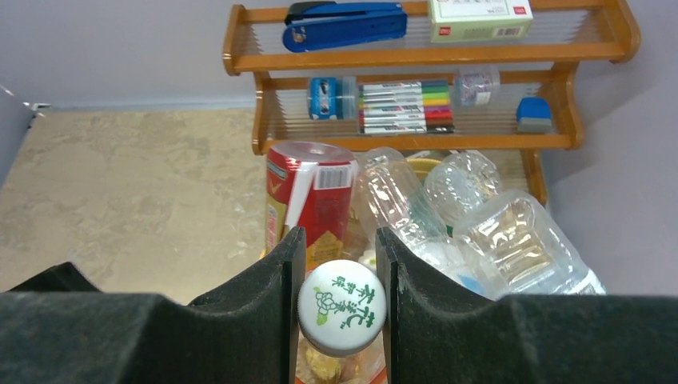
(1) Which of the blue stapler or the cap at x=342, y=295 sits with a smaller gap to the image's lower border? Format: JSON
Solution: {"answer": "the cap"}
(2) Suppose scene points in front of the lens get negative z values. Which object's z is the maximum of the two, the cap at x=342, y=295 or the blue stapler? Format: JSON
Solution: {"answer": "the cap"}
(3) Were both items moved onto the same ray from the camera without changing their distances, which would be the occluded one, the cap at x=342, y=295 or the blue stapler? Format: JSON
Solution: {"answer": "the blue stapler"}
